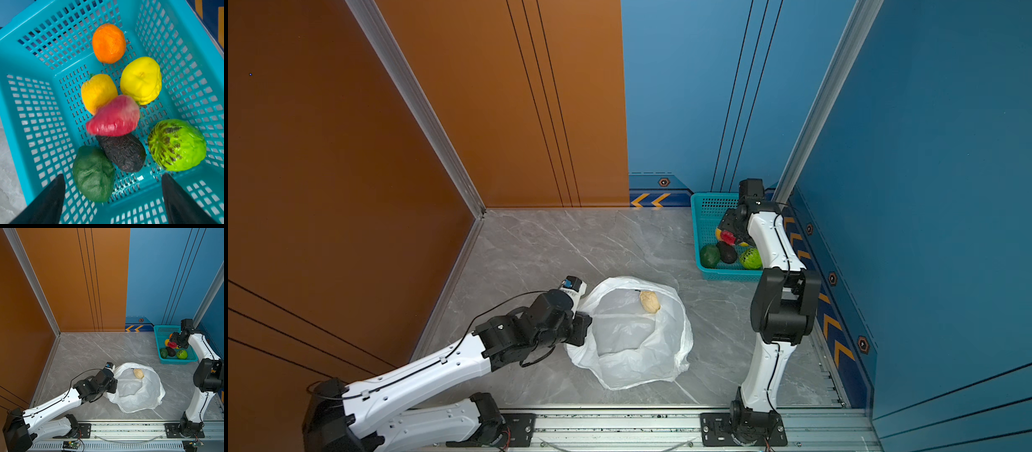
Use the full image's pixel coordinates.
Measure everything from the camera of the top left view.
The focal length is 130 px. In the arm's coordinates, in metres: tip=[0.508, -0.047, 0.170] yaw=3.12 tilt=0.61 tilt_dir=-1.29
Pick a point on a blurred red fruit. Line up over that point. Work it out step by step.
Blurred red fruit: at (113, 116)
Spot straight below the gripper: (124, 152)
Error right in the picture: about -0.007 m
Error up in the picture: about 0.047 m
Picture right, in the arm's axes = (cos(yaw), sin(yaw)) = (cos(3.12), sin(3.12)) = (-1.000, 0.022)
Picture up, in the arm's axes = (-sin(yaw), cos(yaw)) = (-0.022, -1.000)
Move = error right * picture right + error up * picture up = -0.007 * (-1.000, 0.022) + 0.047 * (-0.022, -1.000) = (0.006, -0.047) m
Target = tip + move = (0.508, -0.047) + (0.006, -0.047) = (0.514, -0.094) m
Length of the move = sqrt(0.006^2 + (-0.047)^2) = 0.047 m
Lined up already (within 0.02 m)? 0.047 >= 0.02, so no
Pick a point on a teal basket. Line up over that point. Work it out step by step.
Teal basket: at (16, 135)
Spot straight below the gripper: (124, 152)
Error right in the picture: about -0.137 m
Error up in the picture: about 0.024 m
Picture right, in the arm's axes = (cos(yaw), sin(yaw)) = (cos(3.12), sin(3.12)) = (-1.000, 0.022)
Picture up, in the arm's axes = (-sin(yaw), cos(yaw)) = (-0.022, -1.000)
Move = error right * picture right + error up * picture up = -0.137 * (-1.000, 0.022) + 0.024 * (-0.022, -1.000) = (0.136, -0.027) m
Target = tip + move = (0.508, -0.047) + (0.136, -0.027) = (0.644, -0.074) m
Length of the move = sqrt(0.136^2 + (-0.027)^2) = 0.139 m
Lined up already (within 0.02 m)? 0.139 >= 0.02, so no
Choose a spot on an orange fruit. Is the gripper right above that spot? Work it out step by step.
Orange fruit: at (108, 43)
Spot straight below the gripper: (124, 152)
Error right in the picture: about -0.022 m
Error up in the picture: about 0.159 m
Picture right, in the arm's axes = (cos(yaw), sin(yaw)) = (cos(3.12), sin(3.12)) = (-1.000, 0.022)
Picture up, in the arm's axes = (-sin(yaw), cos(yaw)) = (-0.022, -1.000)
Move = error right * picture right + error up * picture up = -0.022 * (-1.000, 0.022) + 0.159 * (-0.022, -1.000) = (0.019, -0.159) m
Target = tip + move = (0.508, -0.047) + (0.019, -0.159) = (0.527, -0.206) m
Length of the move = sqrt(0.019^2 + (-0.159)^2) = 0.160 m
Lined up (within 0.02 m)? 0.160 >= 0.02, so no
